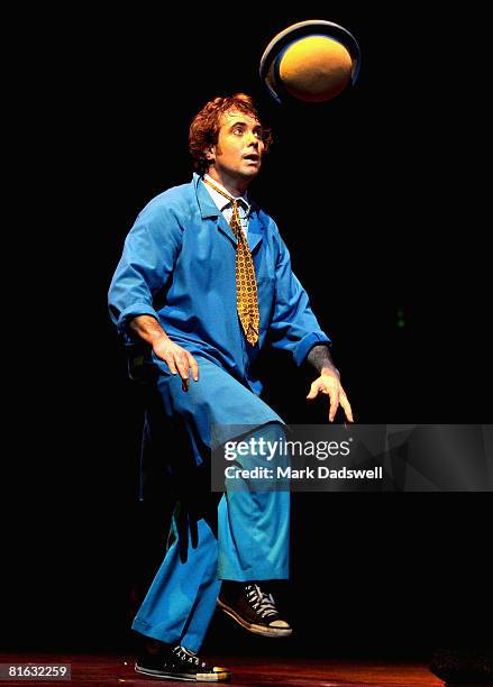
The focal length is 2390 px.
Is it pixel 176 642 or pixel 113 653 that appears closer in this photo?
pixel 176 642

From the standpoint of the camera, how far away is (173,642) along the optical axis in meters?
5.23

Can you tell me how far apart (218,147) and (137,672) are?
1330 millimetres

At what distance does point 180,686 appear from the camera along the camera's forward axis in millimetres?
4770

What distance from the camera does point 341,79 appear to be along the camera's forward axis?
5949 millimetres

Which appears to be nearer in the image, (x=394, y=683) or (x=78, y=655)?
(x=394, y=683)

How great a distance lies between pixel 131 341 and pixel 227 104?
0.91 metres

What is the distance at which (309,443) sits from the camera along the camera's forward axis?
6984 mm

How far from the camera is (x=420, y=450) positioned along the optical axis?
27.5 ft

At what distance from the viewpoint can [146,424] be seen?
564 cm

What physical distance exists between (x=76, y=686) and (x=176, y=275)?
1222 millimetres

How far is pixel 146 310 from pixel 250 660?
1.20 meters

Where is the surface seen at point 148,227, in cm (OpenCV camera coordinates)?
(-22, -27, 549)

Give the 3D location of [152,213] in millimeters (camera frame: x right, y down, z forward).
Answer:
(-219, -301, 5551)

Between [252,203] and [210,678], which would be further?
[252,203]

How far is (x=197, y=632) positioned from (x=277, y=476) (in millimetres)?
428

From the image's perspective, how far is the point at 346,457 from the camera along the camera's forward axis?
8031 mm

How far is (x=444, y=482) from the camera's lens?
27.4 ft

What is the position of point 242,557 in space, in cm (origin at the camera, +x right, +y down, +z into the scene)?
(-1, 44, 496)

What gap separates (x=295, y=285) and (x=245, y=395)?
2.62ft

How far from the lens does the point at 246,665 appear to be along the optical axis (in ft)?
18.8
